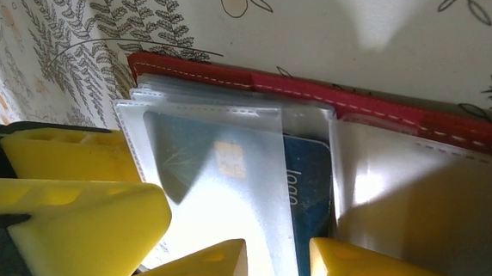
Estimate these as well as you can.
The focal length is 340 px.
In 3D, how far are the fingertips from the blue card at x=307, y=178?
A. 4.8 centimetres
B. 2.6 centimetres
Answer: B
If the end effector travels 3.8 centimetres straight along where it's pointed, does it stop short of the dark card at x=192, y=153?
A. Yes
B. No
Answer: B
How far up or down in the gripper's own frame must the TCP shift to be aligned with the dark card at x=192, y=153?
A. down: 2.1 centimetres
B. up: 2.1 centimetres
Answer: B
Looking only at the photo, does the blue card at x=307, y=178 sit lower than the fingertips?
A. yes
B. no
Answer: B
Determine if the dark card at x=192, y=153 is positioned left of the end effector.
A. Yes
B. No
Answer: A
